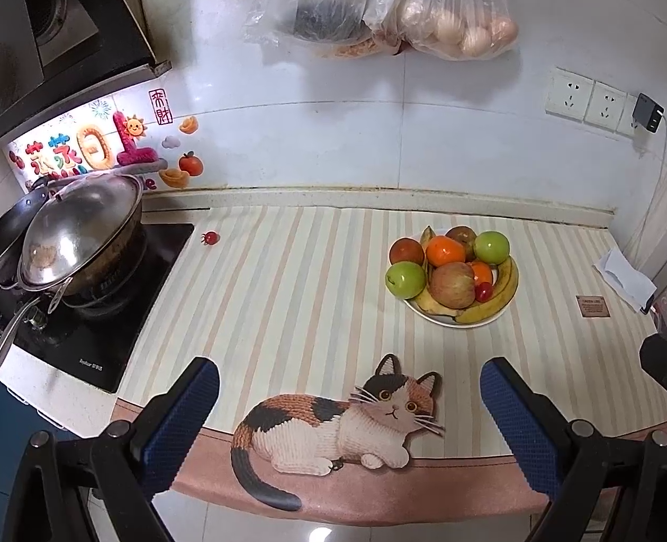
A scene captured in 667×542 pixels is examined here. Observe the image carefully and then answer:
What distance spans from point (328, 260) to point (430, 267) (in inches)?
7.27

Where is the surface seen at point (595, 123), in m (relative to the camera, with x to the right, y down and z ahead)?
(0.501, -0.284, 0.427)

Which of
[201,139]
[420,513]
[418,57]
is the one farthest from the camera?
[201,139]

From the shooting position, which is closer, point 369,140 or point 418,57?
point 418,57

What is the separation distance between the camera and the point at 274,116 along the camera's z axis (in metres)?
0.549

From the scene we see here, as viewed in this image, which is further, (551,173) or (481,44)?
(551,173)

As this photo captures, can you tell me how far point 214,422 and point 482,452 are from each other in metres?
0.366

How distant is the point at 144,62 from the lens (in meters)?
0.389

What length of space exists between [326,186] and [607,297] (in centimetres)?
62.9

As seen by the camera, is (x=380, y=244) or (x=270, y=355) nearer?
(x=270, y=355)

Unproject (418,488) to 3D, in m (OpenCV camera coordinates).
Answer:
(0.102, 0.270, 0.327)

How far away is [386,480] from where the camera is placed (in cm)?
33.9

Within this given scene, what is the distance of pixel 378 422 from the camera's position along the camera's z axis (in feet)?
1.289

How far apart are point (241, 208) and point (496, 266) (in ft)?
1.780

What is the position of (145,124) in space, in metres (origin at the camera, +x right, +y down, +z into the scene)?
(-0.413, -0.314, 0.571)

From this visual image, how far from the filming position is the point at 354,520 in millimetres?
316

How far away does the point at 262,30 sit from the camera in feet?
1.040

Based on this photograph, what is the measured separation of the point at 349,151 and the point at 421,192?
0.168 metres

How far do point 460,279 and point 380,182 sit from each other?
11.91 inches

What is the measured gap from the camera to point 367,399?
1.364ft

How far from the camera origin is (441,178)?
0.608m

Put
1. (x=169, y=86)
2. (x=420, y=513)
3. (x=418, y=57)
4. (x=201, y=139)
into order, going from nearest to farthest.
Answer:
(x=420, y=513) < (x=418, y=57) < (x=169, y=86) < (x=201, y=139)

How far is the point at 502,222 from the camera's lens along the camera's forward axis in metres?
0.623
